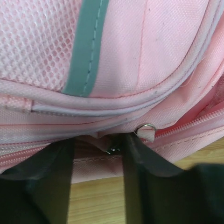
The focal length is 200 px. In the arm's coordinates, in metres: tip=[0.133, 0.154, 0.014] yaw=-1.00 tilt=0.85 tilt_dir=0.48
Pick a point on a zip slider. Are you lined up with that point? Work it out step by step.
Zip slider: at (114, 149)
Going straight down, the gripper lands at: (89, 135)
Gap right in the picture: about 0.017 m
Gap up in the picture: about -0.009 m
Picture right, in the arm's axes = (cos(yaw), sin(yaw)) = (cos(-1.00), sin(-1.00)) = (0.540, -0.841)
Picture up, in the arm's axes = (-sin(yaw), cos(yaw)) = (0.841, 0.540)
Move = gap right * picture right + gap up * picture up = 0.017 * (0.540, -0.841) + (-0.009) * (0.841, 0.540) = (0.002, -0.019) m
Goal = tip + move = (0.133, 0.154) + (0.002, -0.019) = (0.135, 0.135) m
Distance to move = sqrt(0.002^2 + (-0.019)^2) = 0.019 m
Lined up (within 0.02 m)? 0.019 < 0.02, so yes
